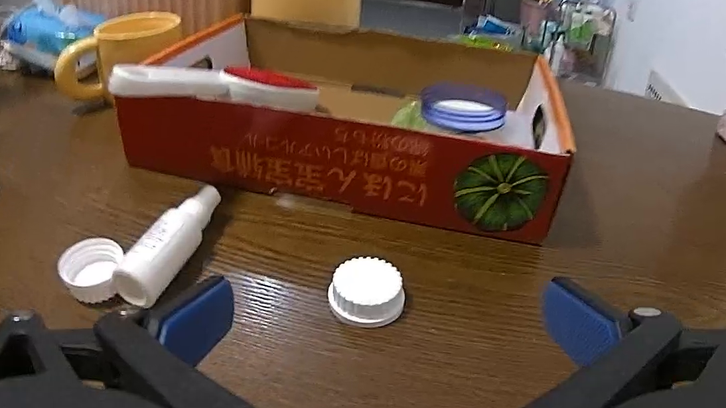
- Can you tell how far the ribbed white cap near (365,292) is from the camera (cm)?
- around 25.0 centimetres
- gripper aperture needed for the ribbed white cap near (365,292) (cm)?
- around 4.0 centimetres
